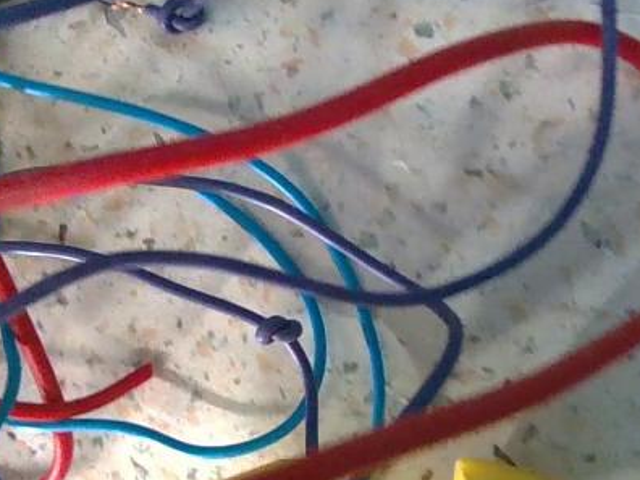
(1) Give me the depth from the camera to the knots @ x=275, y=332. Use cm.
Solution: 9.9cm
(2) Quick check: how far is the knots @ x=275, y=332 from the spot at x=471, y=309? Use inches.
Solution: 1.2in
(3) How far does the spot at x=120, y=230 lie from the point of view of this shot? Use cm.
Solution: 11.1cm
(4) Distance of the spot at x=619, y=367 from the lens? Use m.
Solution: 0.084m
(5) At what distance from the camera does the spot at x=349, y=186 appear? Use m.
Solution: 0.097m
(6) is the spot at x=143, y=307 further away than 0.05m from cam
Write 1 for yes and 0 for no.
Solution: 1
